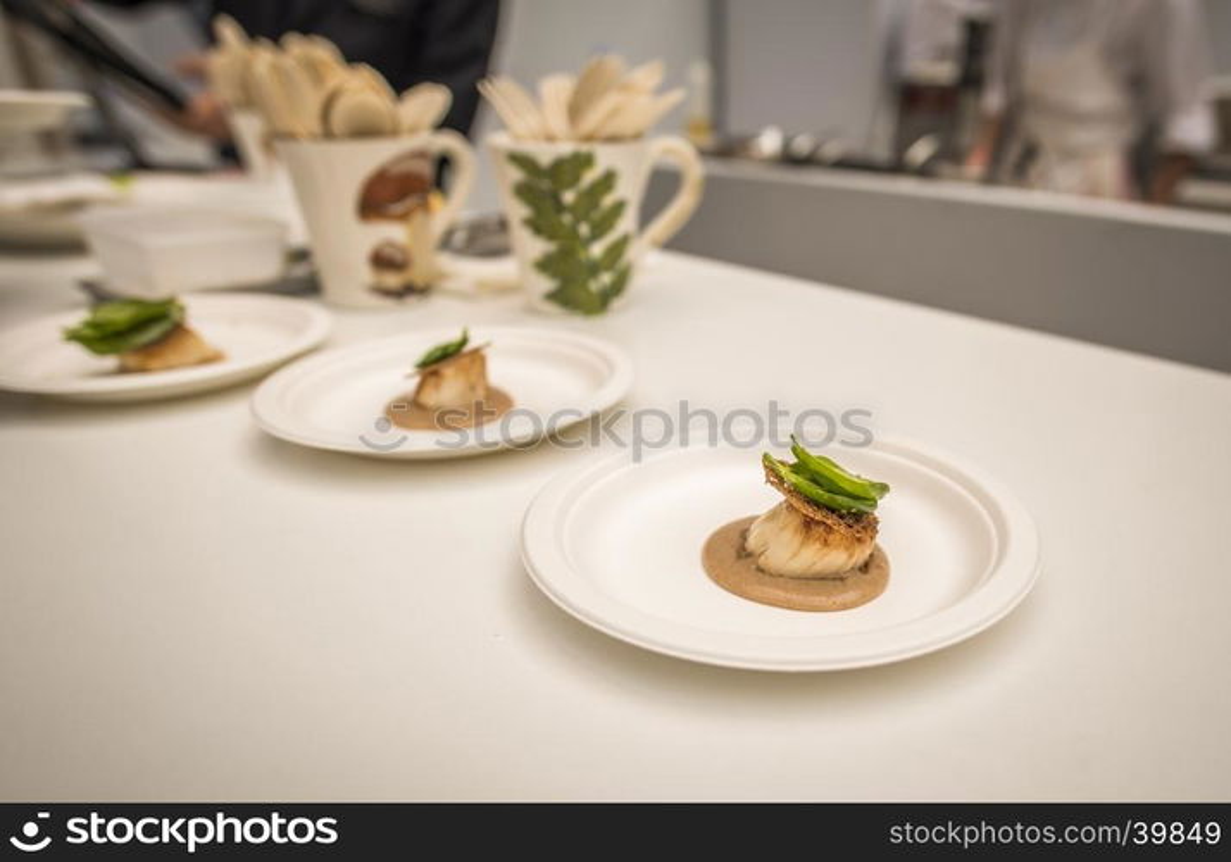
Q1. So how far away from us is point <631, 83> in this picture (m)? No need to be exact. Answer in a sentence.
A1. The camera's distance to point <631, 83> comes out to 0.65 m.

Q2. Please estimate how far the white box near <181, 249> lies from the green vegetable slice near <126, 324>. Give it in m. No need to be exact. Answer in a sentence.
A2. The Euclidean distance from the white box near <181, 249> to the green vegetable slice near <126, 324> measures 0.14 m.

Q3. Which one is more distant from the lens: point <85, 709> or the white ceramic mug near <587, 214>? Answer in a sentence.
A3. Given point <85, 709> and the white ceramic mug near <587, 214>, the farther one from the lens is the white ceramic mug near <587, 214>.

